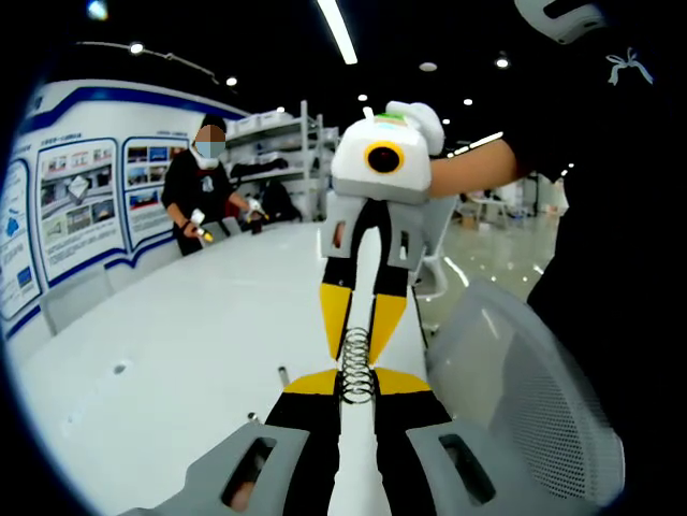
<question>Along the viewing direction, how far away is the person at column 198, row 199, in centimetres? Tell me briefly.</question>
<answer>Roughly 114.4 centimeters from the viewpoint.</answer>
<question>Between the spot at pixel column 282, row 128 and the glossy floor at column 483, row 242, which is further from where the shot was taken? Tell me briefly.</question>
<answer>Probably the glossy floor at column 483, row 242.</answer>
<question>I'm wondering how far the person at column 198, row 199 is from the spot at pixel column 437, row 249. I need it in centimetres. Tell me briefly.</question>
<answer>They're about 141.0 centimeters apart.</answer>
